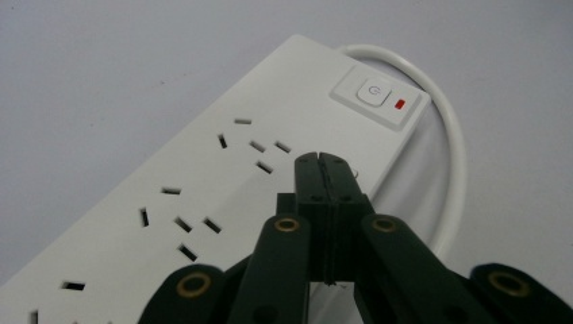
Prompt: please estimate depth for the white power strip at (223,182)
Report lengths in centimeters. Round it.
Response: The white power strip at (223,182) sits about 12 centimeters away.

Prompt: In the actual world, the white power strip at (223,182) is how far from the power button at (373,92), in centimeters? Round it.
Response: 8 centimeters or so.

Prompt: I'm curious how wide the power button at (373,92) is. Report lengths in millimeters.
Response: Somewhere near 13 millimeters.

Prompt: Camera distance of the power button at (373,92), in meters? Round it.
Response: Depth: 0.14 meters.

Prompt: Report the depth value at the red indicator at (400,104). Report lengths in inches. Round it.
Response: 5 inches, roughly.

